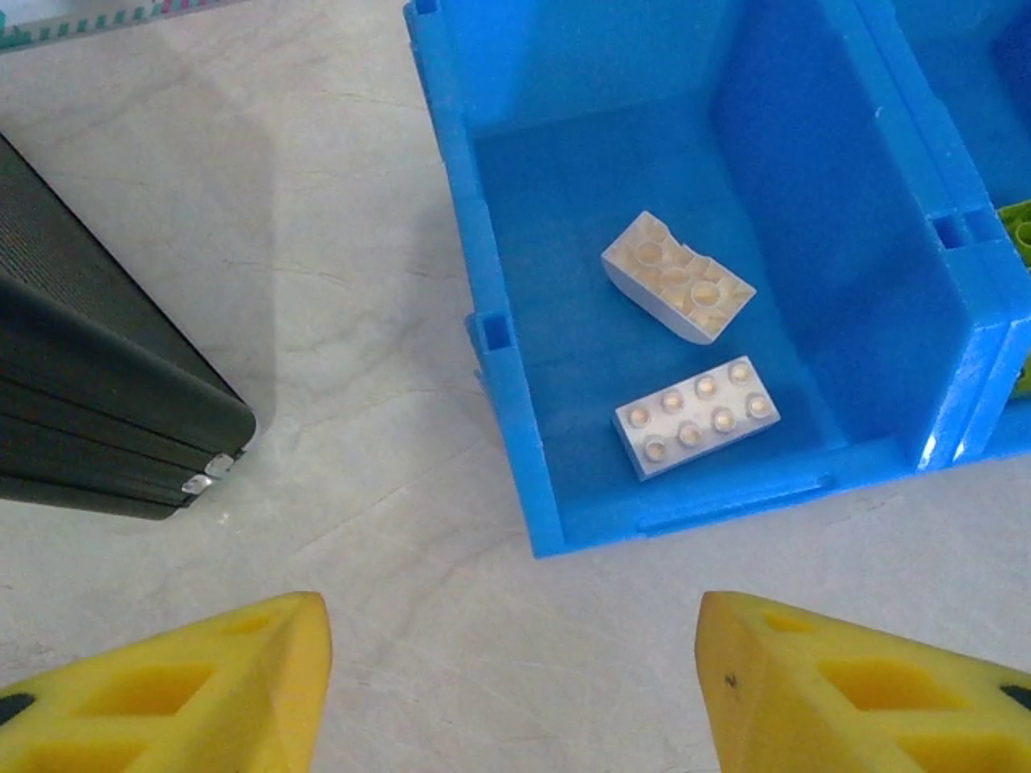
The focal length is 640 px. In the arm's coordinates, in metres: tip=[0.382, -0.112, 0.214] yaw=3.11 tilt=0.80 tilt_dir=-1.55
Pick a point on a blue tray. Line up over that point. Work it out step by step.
Blue tray: pixel (782, 129)
Where the gripper would land: (532, 617)
Error right in the picture ≈ 0.114 m
Error up in the picture ≈ 0.198 m
Picture right, in the arm's axes = (cos(yaw), sin(yaw)) = (cos(3.11), sin(3.11)) = (-1.000, 0.032)
Picture up, in the arm's axes = (-sin(yaw), cos(yaw)) = (-0.032, -1.000)
Move = error right · picture right + error up · picture up = 0.114 · (-1.000, 0.032) + 0.198 · (-0.032, -1.000) = (-0.120, -0.194) m
Goal = tip + move = (0.382, -0.112) + (-0.120, -0.194) = (0.262, -0.306) m
Distance to move = √((-0.120)² + (-0.194)²) = 0.228 m
Lined up before the move (within 0.02 m)? 0.228 ≥ 0.02, so no
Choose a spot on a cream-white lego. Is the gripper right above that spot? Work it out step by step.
Cream-white lego: pixel (674, 282)
Where the gripper would land: (532, 617)
Error right in the picture ≈ 0.068 m
Error up in the picture ≈ 0.142 m
Picture right, in the arm's axes = (cos(yaw), sin(yaw)) = (cos(3.11), sin(3.11)) = (-1.000, 0.032)
Picture up, in the arm's axes = (-sin(yaw), cos(yaw)) = (-0.032, -1.000)
Move = error right · picture right + error up · picture up = 0.068 · (-1.000, 0.032) + 0.142 · (-0.032, -1.000) = (-0.073, -0.140) m
Goal = tip + move = (0.382, -0.112) + (-0.073, -0.140) = (0.309, -0.252) m
Distance to move = √((-0.073)² + (-0.140)²) = 0.158 m
Lined up (within 0.02 m)? 0.158 ≥ 0.02, so no
